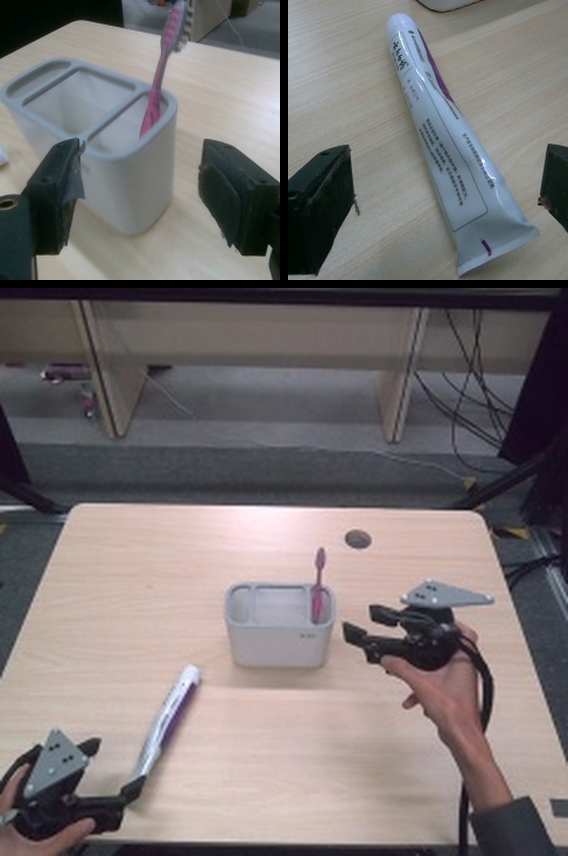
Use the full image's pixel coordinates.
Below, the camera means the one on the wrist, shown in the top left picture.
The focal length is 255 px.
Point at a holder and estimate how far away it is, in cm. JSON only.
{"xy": [104, 158], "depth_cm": 15.0}
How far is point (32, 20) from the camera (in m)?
0.76
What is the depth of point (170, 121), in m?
0.17
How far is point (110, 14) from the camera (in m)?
1.00
